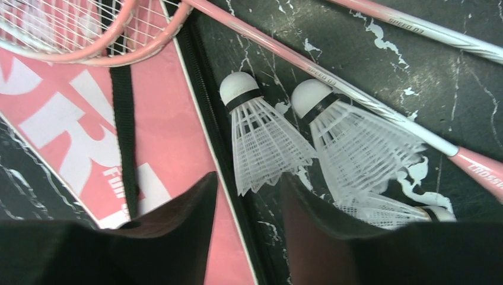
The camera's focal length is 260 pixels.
**Which side of the gripper, from the camera's view, would an incorrect description put the pink racket shaft at pixel [355, 94] on, right or left?**
left

**Working up from the photo's lower edge, would the white shuttlecock at pixel [261, 139] be met later than the pink racket shaft at pixel [355, 94]?**
no

**If the camera were level and pointing due south, would the pink racket shaft at pixel [355, 94] be toward the west or east?**
west

